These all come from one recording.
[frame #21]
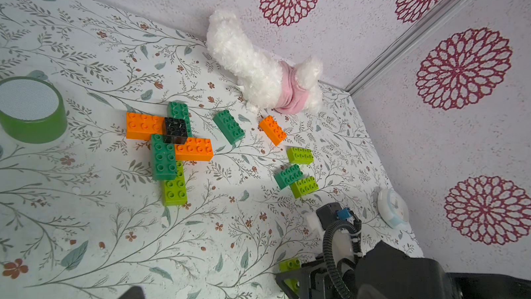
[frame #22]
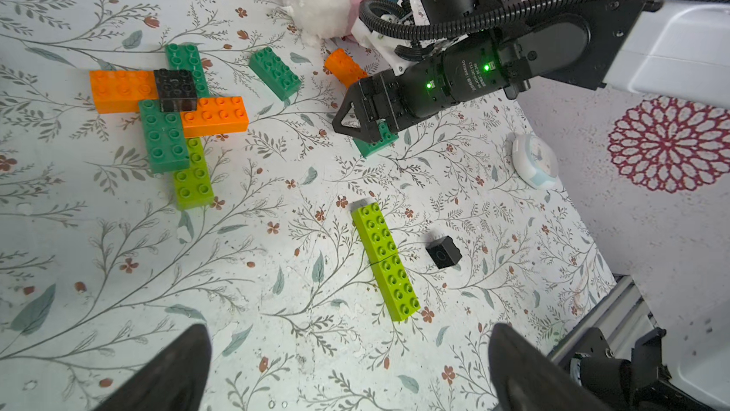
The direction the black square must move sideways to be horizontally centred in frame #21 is right.
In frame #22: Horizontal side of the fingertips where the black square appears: left
